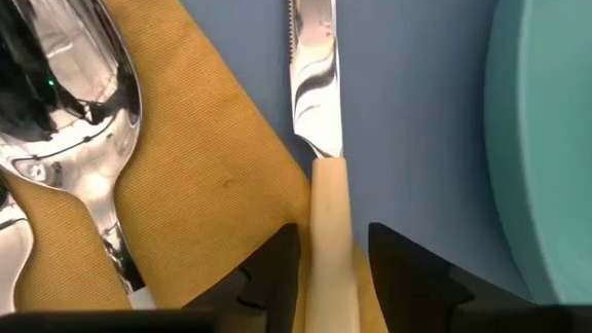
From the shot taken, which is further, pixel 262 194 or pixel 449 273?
pixel 262 194

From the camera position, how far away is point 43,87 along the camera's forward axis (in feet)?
0.264

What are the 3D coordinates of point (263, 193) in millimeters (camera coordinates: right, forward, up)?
(-9, 96, -8)

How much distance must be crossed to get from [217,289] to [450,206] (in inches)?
3.32

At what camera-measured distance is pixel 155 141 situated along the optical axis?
3.52 inches

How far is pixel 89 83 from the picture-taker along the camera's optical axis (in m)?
0.083

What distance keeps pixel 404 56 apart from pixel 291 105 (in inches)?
1.61

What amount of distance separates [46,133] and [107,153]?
0.014 meters

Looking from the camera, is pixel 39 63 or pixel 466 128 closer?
pixel 39 63

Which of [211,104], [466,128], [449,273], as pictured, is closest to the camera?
[449,273]

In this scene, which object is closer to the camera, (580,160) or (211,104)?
(211,104)

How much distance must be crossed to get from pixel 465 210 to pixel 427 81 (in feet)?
0.151

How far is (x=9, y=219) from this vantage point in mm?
80

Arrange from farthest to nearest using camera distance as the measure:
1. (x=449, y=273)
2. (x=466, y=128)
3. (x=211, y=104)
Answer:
(x=466, y=128) > (x=211, y=104) > (x=449, y=273)

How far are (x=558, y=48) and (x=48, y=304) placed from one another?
0.595 ft

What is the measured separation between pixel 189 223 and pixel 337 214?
0.042 meters

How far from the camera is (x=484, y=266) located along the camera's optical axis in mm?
117

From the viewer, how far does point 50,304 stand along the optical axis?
8.3 centimetres

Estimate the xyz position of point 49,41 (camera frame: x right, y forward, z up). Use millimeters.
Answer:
(-59, 81, 30)

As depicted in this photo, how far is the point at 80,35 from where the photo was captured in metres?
0.082

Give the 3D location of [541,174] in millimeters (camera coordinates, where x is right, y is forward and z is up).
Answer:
(90, 120, -3)

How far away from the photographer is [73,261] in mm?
84

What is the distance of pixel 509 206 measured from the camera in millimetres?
105
